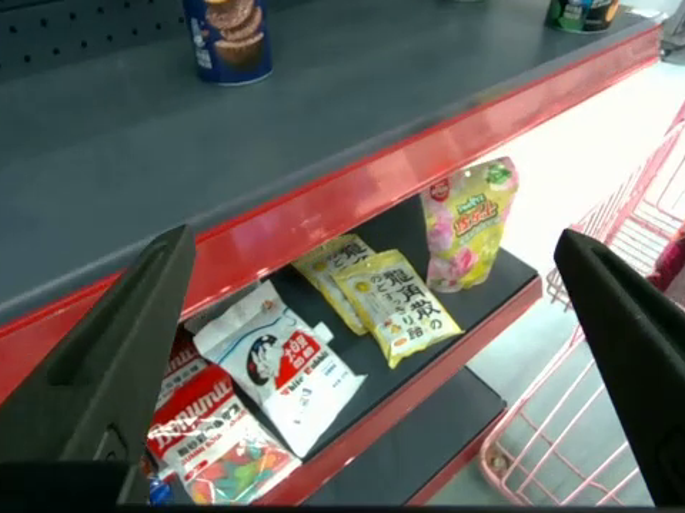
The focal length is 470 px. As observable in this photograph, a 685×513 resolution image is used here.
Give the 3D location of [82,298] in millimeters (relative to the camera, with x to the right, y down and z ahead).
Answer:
(-135, 22, 239)

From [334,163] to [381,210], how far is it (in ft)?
0.18

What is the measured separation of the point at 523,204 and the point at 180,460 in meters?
1.63

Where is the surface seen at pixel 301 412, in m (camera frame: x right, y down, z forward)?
(-0.052, 0.201, 0.592)

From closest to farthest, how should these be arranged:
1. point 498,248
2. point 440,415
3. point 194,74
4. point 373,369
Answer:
point 194,74 < point 373,369 < point 498,248 < point 440,415

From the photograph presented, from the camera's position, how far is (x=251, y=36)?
1.232 feet

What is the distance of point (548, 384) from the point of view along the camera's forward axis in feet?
3.81

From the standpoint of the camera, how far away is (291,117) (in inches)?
13.88

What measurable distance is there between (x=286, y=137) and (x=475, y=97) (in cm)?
15.6

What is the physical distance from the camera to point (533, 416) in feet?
3.58

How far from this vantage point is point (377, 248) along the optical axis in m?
0.82

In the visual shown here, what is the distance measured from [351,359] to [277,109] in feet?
1.33

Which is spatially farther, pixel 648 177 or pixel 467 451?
pixel 467 451

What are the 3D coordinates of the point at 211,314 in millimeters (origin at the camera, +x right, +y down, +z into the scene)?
(-189, 85, 673)

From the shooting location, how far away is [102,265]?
24.6 cm

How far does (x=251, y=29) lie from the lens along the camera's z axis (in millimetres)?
372

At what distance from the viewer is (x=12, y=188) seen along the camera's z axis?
0.30 metres

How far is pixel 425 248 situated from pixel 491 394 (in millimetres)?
435

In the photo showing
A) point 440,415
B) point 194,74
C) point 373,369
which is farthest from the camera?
point 440,415

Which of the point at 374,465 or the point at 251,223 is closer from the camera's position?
the point at 251,223

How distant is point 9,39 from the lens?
0.41 m

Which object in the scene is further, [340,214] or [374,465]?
[374,465]

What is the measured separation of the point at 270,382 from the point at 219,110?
363mm
